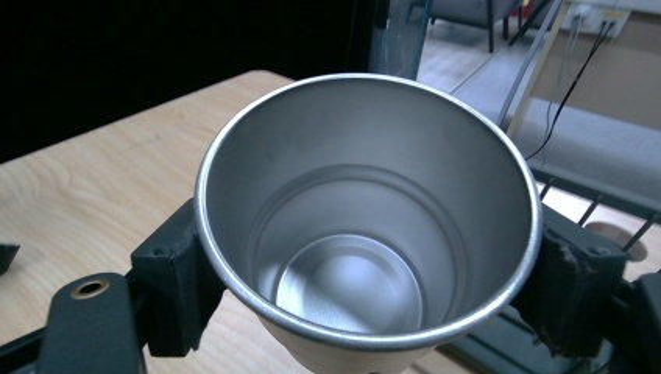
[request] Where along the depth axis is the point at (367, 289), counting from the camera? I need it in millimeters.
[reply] 123 mm.
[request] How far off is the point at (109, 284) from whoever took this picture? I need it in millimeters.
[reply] 60 mm.
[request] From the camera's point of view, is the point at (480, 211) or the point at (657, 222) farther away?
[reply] The point at (657, 222).
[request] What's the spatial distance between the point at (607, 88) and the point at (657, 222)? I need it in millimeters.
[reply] 1341 mm.
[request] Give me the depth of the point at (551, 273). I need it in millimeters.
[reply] 67 mm.
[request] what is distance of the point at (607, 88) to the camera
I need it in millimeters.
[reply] 1199 mm.
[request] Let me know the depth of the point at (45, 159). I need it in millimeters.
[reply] 374 mm.
